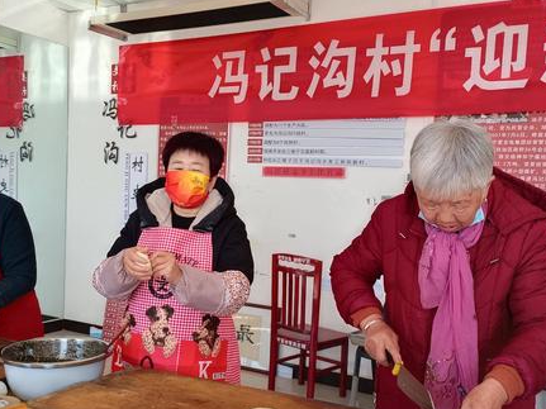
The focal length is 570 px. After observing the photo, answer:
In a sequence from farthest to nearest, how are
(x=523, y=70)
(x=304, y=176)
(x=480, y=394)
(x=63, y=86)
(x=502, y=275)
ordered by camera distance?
(x=63, y=86)
(x=304, y=176)
(x=523, y=70)
(x=502, y=275)
(x=480, y=394)

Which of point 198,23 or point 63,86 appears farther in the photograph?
point 63,86

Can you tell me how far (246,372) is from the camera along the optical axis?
15.9ft

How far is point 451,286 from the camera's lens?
1.60 metres

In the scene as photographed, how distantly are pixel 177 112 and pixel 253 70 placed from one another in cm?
88

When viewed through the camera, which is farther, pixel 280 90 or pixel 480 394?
pixel 280 90

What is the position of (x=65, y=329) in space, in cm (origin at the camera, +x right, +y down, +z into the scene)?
(-227, 137, 604)

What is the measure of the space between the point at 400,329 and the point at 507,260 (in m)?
0.38

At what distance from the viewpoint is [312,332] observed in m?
3.96

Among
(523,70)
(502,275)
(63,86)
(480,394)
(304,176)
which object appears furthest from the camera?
(63,86)

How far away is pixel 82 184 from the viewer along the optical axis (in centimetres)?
589

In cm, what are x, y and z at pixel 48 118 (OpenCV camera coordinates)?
(-229, -88, 577)

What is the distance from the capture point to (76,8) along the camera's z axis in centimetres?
576

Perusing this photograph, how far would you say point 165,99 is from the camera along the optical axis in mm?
5322

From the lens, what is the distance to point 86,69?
5.83 metres

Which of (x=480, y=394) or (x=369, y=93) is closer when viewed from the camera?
(x=480, y=394)

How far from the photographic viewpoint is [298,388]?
4.59m

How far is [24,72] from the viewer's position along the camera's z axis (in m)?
5.55

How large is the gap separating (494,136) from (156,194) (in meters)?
2.78

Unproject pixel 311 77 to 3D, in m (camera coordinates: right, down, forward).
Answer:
(0.30, -1.00, 4.60)

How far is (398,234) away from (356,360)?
94.9 inches

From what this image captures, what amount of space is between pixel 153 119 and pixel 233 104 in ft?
2.94

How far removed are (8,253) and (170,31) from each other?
330cm
